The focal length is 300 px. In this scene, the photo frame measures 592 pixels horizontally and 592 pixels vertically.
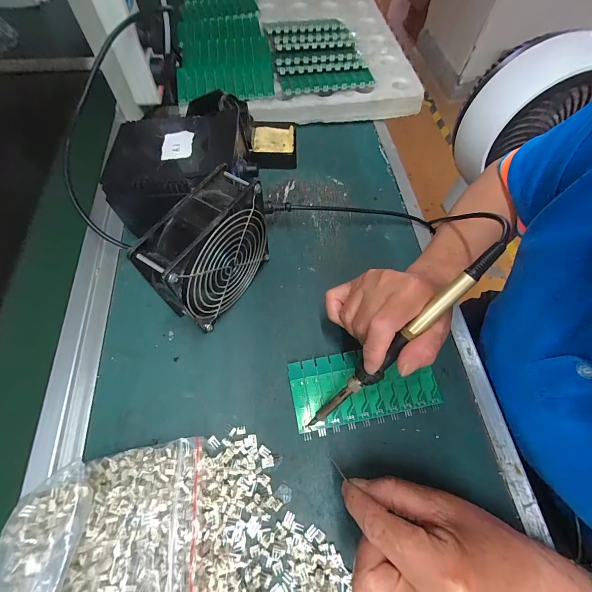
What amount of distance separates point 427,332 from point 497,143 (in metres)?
0.455

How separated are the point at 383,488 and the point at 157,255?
238 millimetres

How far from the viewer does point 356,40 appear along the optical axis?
0.489m

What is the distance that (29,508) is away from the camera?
21.2cm

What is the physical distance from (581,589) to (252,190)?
347 mm

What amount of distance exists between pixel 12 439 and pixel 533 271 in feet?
1.926

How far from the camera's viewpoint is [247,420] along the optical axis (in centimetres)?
27.7

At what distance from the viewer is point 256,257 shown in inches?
12.52

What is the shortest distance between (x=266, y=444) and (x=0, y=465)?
1.044 feet

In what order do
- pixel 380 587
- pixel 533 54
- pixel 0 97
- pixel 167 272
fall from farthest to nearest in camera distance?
pixel 0 97
pixel 533 54
pixel 167 272
pixel 380 587

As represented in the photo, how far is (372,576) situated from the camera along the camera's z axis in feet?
0.532

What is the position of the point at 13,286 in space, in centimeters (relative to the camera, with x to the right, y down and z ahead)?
(-36.6, -1.2, 38.4)

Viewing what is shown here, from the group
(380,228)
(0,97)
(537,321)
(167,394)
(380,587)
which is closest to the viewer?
(380,587)

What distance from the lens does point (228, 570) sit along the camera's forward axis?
0.221 meters

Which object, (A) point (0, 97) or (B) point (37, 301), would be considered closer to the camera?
(B) point (37, 301)

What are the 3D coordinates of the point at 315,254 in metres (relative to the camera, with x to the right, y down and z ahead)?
(0.023, -0.051, 0.365)

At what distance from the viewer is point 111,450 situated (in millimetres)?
261

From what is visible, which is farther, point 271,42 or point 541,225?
point 271,42

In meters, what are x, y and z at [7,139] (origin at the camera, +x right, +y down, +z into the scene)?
(-0.563, -0.305, 0.578)

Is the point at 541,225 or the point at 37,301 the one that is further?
the point at 37,301

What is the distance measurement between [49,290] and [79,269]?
0.350 feet

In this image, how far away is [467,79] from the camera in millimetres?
1765

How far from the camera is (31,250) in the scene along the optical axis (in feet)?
1.293
